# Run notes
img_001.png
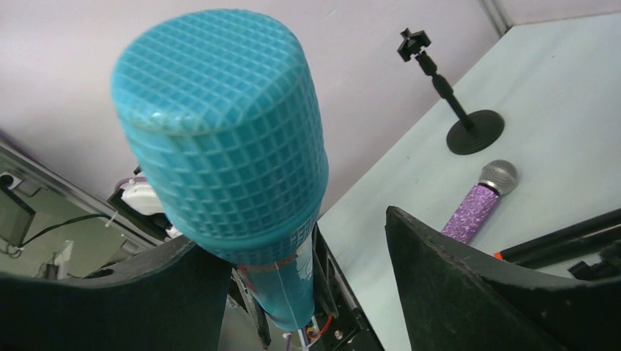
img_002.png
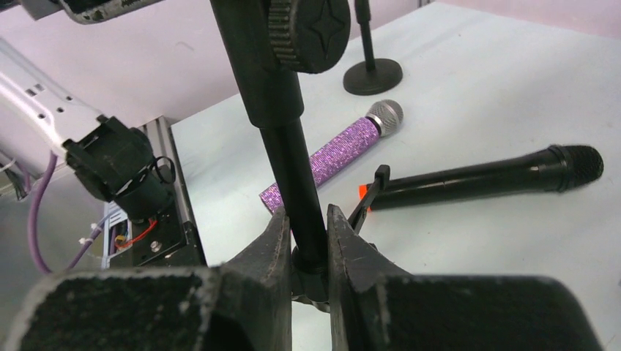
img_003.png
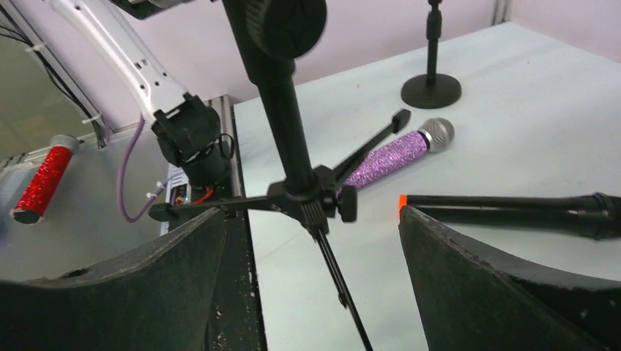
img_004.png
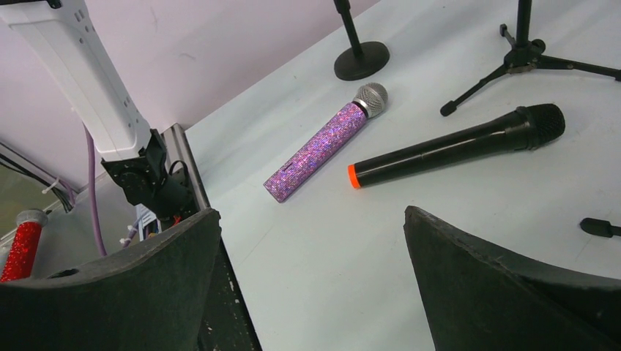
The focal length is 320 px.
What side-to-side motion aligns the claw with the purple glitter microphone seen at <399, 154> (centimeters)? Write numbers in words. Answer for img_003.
Right by twelve centimetres

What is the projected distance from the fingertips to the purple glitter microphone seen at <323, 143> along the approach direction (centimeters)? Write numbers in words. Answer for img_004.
Twenty-five centimetres

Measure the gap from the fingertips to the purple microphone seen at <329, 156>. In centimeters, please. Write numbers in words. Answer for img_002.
Twenty-seven centimetres

